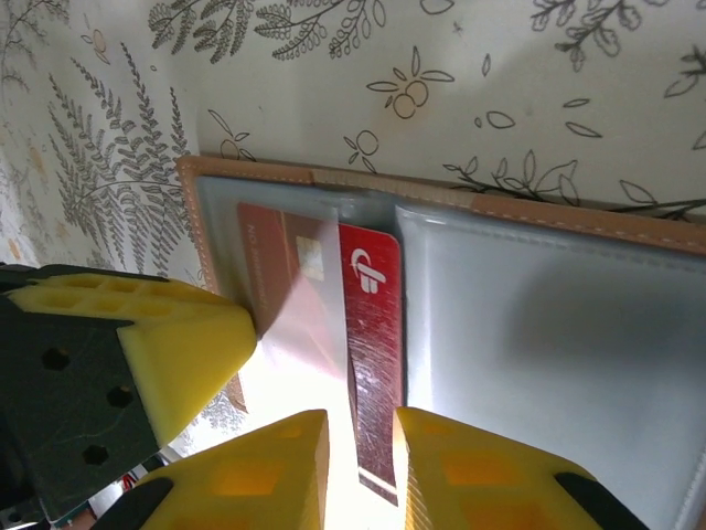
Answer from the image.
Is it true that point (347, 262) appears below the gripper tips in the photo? no
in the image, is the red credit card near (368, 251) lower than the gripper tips no
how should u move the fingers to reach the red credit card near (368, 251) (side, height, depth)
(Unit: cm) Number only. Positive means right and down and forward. +0.2, -3.2, +2.2
